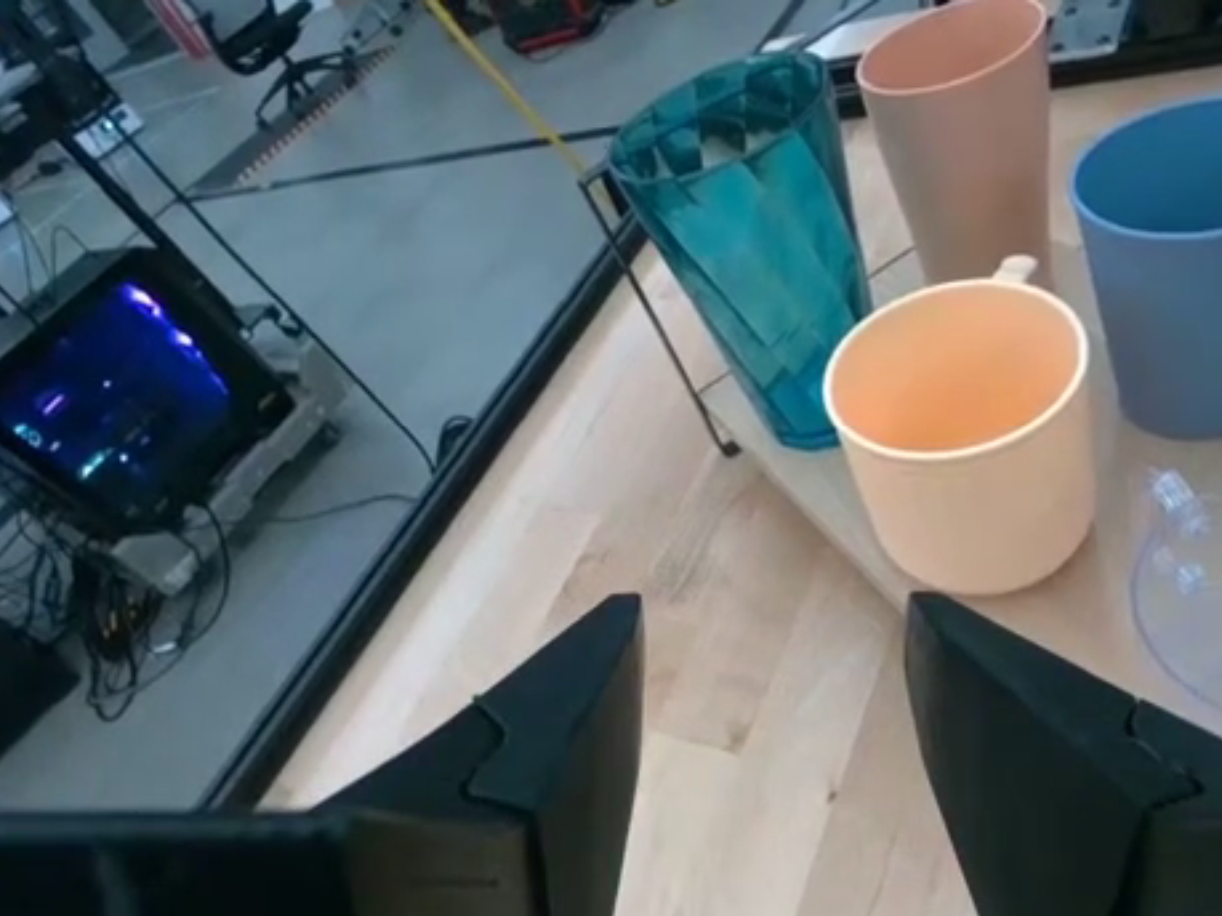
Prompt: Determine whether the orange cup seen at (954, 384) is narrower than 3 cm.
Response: no

